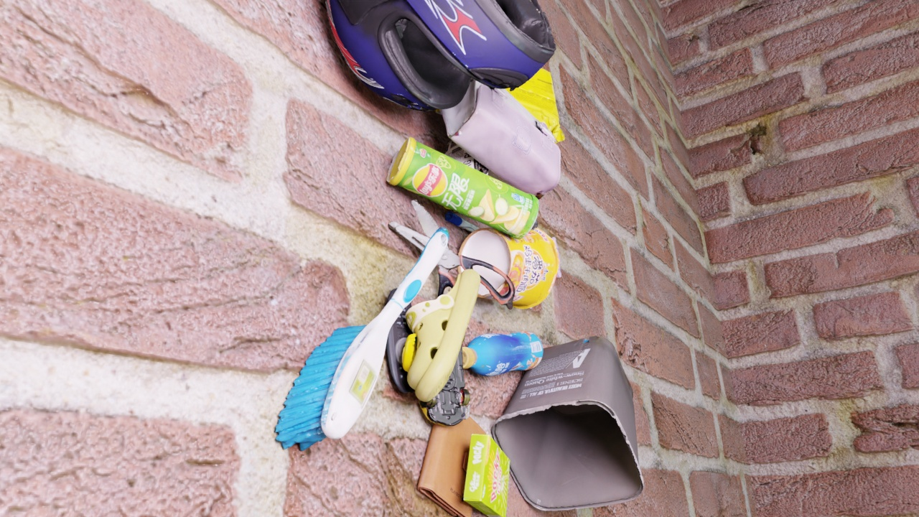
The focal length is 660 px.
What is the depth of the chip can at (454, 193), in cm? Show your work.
Edge pixels: (394, 157), (534, 224)
Physical size parallel to the image plane ≈ 22.4 cm
Size in pixels = √((534 - 394)² + (224 - 157)²) = 155 px
Depth = focal length × physical size / size in pixels = 660 × 22.4 / 155 = 95.4 cm
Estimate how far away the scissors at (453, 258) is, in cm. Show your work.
Edge pixels: (388, 224), (512, 307)
Physical size parallel to the image plane ≈ 21.4 cm
Size in pixels = √((512 - 388)² + (307 - 224)²) = 149 px
Depth = focal length × physical size / size in pixels = 660 × 21.4 / 149 = 94.8 cm
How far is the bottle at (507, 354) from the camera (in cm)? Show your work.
Edge pixels: (463, 356), (543, 352)
Physical size parallel to the image plane ≈ 12.4 cm
Size in pixels = √((543 - 463)² + (356 - 352)²) = 80 px
Depth = focal length × physical size / size in pixels = 660 × 12.4 / 80 = 102.3 cm
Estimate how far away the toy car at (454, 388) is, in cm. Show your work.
Edge pixels: (462, 356), (420, 411)
Physical size parallel to the image plane ≈ 9.4 cm
Size in pixels = √((462 - 420)² + (411 - 356)²) = 69 px
Depth = focal length × physical size / size in pixels = 660 × 9.4 / 69 = 89.9 cm
